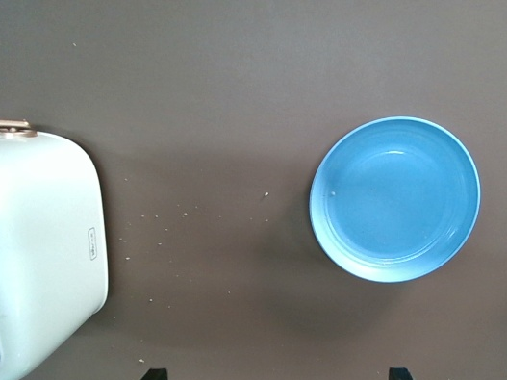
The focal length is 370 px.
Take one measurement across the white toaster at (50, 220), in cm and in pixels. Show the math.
Physical span ≈ 23.0 cm
Opposite edges: (50, 134), (50, 354)
Span in pixels = 354 − 134 = 220 px
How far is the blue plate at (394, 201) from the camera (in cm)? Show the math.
Physical span ≈ 19.7 cm
Opposite edges: (310, 199), (479, 199)
Span in pixels = 479 − 310 = 169 px
Depth = focal length × physical span / span in pixels = 370 × 19.7 / 169 = 43.1 cm
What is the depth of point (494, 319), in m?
0.51
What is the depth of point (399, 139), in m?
0.42
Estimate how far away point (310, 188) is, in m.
0.45
